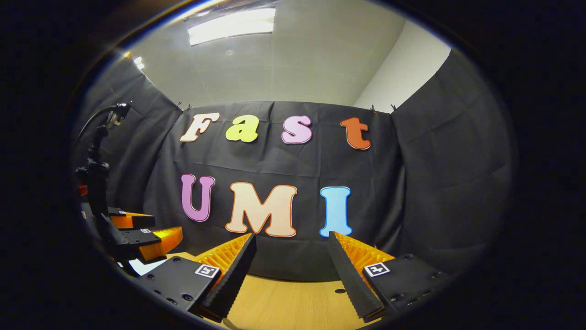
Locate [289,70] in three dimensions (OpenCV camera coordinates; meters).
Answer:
(-0.071, -1.734, 1.787)

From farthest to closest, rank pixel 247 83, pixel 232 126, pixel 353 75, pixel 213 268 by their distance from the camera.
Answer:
pixel 247 83 → pixel 353 75 → pixel 232 126 → pixel 213 268

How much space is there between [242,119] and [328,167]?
28.65 inches

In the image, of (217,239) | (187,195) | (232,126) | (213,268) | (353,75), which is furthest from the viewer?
(353,75)

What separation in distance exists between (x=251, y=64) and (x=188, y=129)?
63.81 inches

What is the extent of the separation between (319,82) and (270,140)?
6.142 feet

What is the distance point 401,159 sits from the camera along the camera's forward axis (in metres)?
0.81

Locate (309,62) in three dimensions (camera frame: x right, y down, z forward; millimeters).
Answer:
(235, -1768, 1597)

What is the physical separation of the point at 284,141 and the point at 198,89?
2685 mm

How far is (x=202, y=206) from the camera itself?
0.70 metres

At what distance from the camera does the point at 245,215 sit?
0.71 m

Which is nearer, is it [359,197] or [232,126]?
[359,197]

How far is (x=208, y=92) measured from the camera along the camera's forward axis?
216.7 centimetres

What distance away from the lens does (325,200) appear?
29.62 inches

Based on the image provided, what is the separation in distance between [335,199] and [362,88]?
2.33 meters

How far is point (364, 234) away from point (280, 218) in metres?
0.48

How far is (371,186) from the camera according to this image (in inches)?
30.16

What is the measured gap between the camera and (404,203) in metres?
0.71

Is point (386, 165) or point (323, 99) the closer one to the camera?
point (386, 165)

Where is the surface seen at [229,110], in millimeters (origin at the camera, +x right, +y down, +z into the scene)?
(-528, -544, 1036)

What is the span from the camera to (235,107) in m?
1.05

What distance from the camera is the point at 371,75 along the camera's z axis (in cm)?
160.8

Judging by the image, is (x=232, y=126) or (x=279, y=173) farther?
(x=232, y=126)
